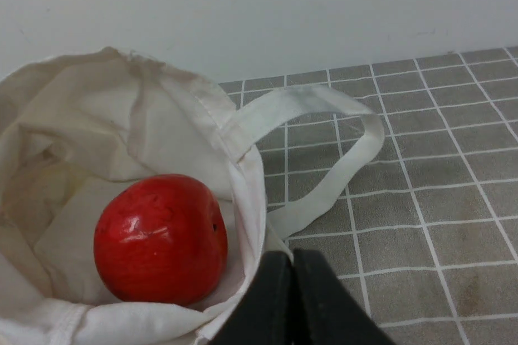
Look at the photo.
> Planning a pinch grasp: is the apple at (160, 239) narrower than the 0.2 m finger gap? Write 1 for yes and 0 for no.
1
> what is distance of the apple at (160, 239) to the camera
It's 27.9 cm away.
